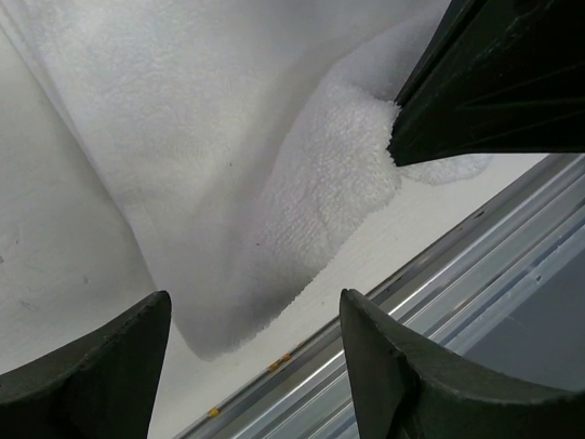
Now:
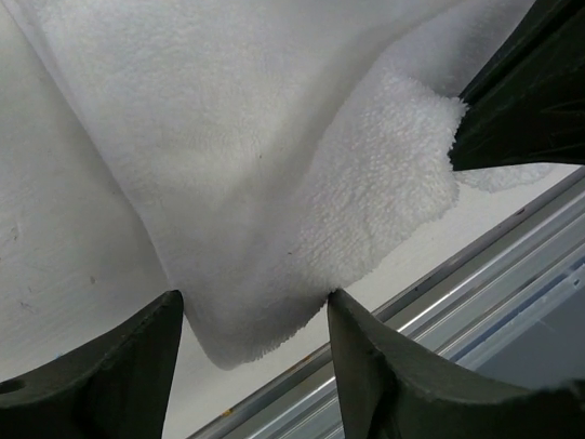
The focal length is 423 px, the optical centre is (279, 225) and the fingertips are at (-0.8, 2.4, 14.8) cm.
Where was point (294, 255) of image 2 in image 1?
[261, 246]
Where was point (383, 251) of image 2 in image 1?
[339, 237]
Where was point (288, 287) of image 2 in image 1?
[257, 275]
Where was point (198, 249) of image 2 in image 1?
[180, 248]
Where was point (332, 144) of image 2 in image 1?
[290, 148]
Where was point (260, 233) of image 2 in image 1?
[232, 230]
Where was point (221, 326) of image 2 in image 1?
[202, 320]
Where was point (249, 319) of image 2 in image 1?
[227, 311]
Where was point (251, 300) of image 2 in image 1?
[228, 288]
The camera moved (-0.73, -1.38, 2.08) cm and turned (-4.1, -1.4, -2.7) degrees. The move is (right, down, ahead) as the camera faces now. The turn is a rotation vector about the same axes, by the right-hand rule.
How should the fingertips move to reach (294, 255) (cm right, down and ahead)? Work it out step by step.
Match in image 1: (261, 246)
Lens distortion: small
With the camera's turn undone = (261, 246) rotated by (4.1, 1.4, 2.7) degrees = (271, 215)
Disparity in y = 215 - 255 = -40 px
Pixels from centre = 215 - 225 = -10 px
Depth = (focal length * move down - pixels from centre * move ahead) / disparity = (423 * (-1.38) - (-10) * 2.08) / (-40) = (-583.74 - (-20.8)) / (-40) = -562.94 / (-40) = 14.1 cm
Right of the camera = (x - centre x) * depth / focal length = (294 - 279) * 14.1 / 423 = 0.5 cm
Down from the camera = (y - centre y) * depth / focal length = (255 - 225) * 14.1 / 423 = 1.0 cm
Offset = (right, down, depth) - fingertips = (0.5, 1.0, 14.1) - (-0.8, 2.4, 14.8) = (1.3, -1.4, -0.7) cm
Between the fingers? maybe
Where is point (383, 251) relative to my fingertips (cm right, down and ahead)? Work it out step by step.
Match in image 1: (339, 237)
Lens distortion: small
With the camera's turn undone = (339, 237) rotated by (4.1, 1.4, 2.7) degrees = (350, 210)
Disparity in y = 210 - 251 = -41 px
Pixels from centre = 210 - 225 = -15 px
Depth = (focal length * move down - pixels from centre * move ahead) / disparity = (423 * (-1.38) - (-15) * 2.08) / (-41) = (-583.74 - (-31.2)) / (-41) = -552.54 / (-41) = 13.5 cm
Right of the camera = (x - centre x) * depth / focal length = (383 - 279) * 13.5 / 423 = 3.3 cm
Down from the camera = (y - centre y) * depth / focal length = (251 - 225) * 13.5 / 423 = 0.8 cm
Offset = (right, down, depth) - fingertips = (3.3, 0.8, 13.5) - (-0.8, 2.4, 14.8) = (4.1, -1.6, -1.3) cm
Between the fingers? no
